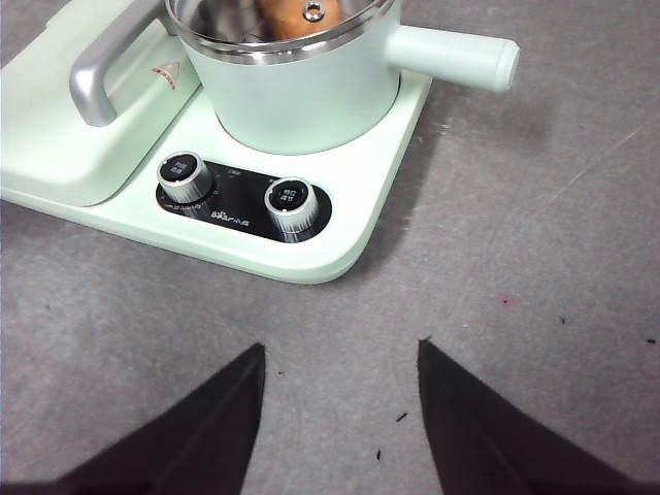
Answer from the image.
1. is the spot at pixel 302,70 more distant from the lens than the spot at pixel 386,193
No.
2. What's nearer the camera in this picture, the spot at pixel 383,390 or the spot at pixel 163,107?
The spot at pixel 383,390.
3. Find the depth of the spot at pixel 124,147.
34.1 cm.
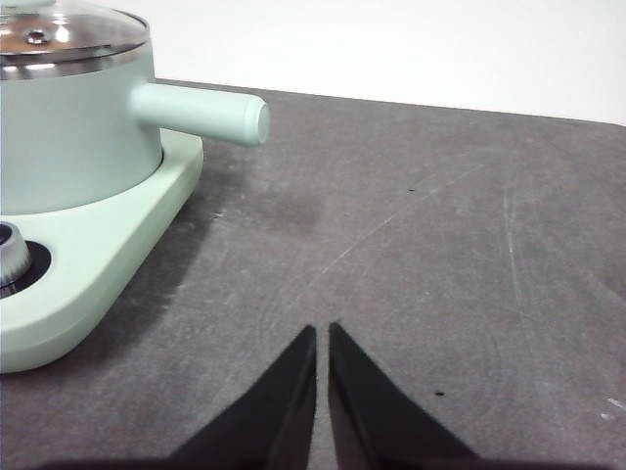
4. is the spot at pixel 232,112 more distant from the lens than the spot at pixel 335,340
Yes.
5. What's nearer the camera in this picture, the spot at pixel 63,269 or the spot at pixel 219,203?
The spot at pixel 63,269.
6. Find the depth of the spot at pixel 411,354.
27.2 cm.
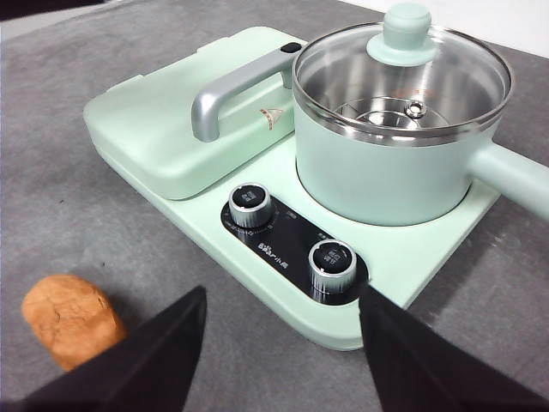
7. is the spot at pixel 487,101 more distant from the lens than the spot at pixel 88,14
No.
8. Find the depth of the spot at pixel 411,247.
28.9 cm.
